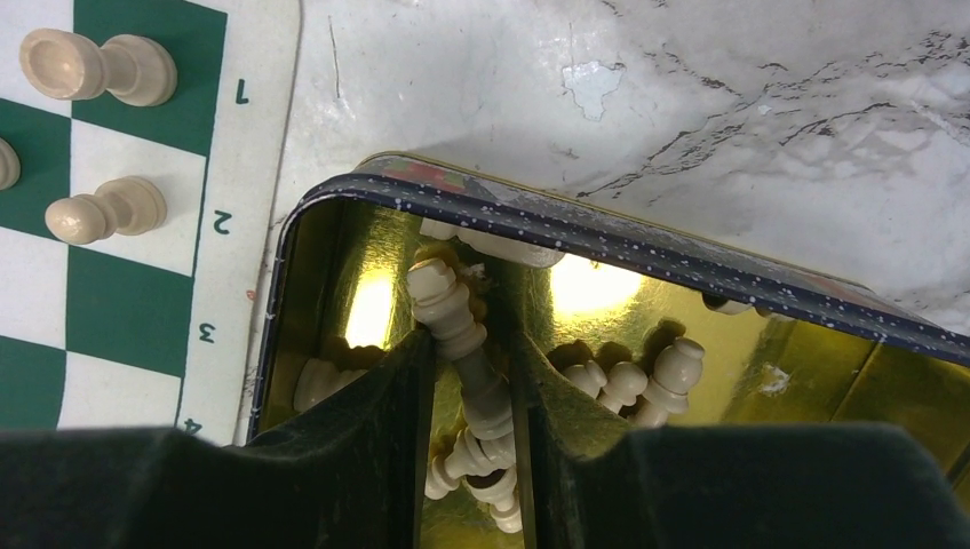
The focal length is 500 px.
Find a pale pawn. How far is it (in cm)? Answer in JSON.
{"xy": [678, 366], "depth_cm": 15.0}
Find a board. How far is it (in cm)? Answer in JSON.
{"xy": [126, 317], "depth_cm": 15.3}
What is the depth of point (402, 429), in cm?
9.3
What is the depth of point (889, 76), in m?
0.133
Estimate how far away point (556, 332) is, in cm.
15.4
